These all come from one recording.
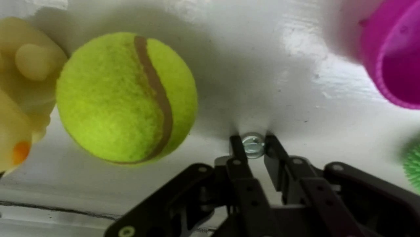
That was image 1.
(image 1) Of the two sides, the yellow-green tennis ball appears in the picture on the left.
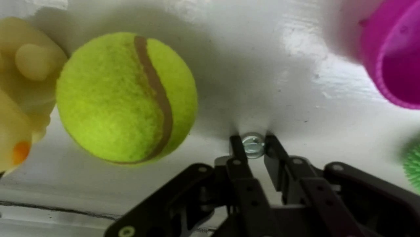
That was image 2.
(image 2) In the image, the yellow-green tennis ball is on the left.
